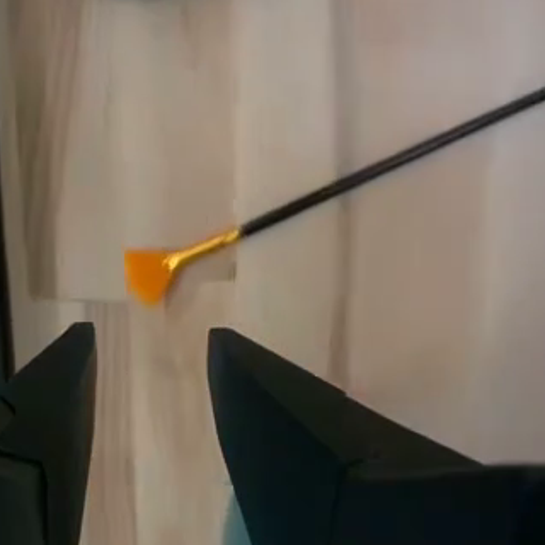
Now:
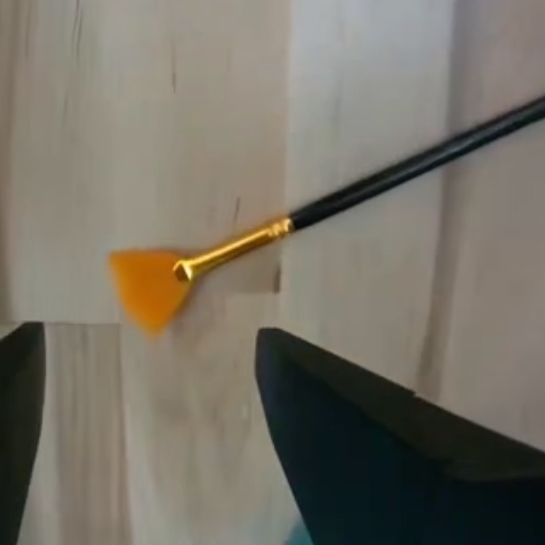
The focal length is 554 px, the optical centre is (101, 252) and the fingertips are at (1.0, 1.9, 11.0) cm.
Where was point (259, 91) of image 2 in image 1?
[217, 147]
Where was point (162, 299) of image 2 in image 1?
[156, 284]
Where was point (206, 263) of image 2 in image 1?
[185, 258]
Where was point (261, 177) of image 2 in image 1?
[219, 202]
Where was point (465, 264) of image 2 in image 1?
[359, 266]
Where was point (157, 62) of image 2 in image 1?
[154, 126]
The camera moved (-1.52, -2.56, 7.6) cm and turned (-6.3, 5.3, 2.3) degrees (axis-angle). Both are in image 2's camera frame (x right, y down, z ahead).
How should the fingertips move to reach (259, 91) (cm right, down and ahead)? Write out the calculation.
Match in image 1: (217, 147)
Lens distortion: small
Corrected for the turn = (217, 147) rotated by (6.3, -5.3, -2.3) degrees = (161, 81)
Disparity in x = 161 - 259 = -98 px
Pixels from centre = 161 - 101 = 60 px
Depth = (focal length · move right - pixels from centre · move ahead) / disparity = (554 · (-1.52) - 60 · 7.6) / (-98) = (-842.08 - 456) / (-98) = -1298.08 / (-98) = 13.2 cm
Right of the camera = (x - centre x) · depth / focal length = (259 - 101) · 13.2 / 554 = 3.8 cm
Down from the camera = (y - centre y) · depth / focal length = (91 - 252) · 13.2 / 554 = -3.8 cm
From the fingertips = (right, down, depth) - fingertips = (3.8, -3.8, 13.2) - (1.0, 1.9, 11.0) = (2.8, -5.7, 2.2) cm
Between the fingers? no
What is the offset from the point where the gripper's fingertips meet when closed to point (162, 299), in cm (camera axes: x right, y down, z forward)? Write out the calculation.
Match in image 1: (156, 284)
Lens distortion: small
Corrected for the turn = (156, 284) rotated by (6.3, -5.3, -2.3) degrees = (105, 222)
Disparity in y = 222 - 299 = -77 px
Pixels from centre = 222 - 252 = -30 px
Depth = (focal length · move down - pixels from centre · move ahead) / disparity = (554 · (-2.56) - (-30) · 7.6) / (-77) = (-1418.24 - (-228)) / (-77) = -1190.24 / (-77) = 15.5 cm
Right of the camera = (x - centre x) · depth / focal length = (162 - 101) · 15.5 / 554 = 1.7 cm
Down from the camera = (y - centre y) · depth / focal length = (299 - 252) · 15.5 / 554 = 1.3 cm
From the fingertips = (right, down, depth) - fingertips = (1.7, 1.3, 15.5) - (1.0, 1.9, 11.0) = (0.7, -0.6, 4.5) cm
Between the fingers? no
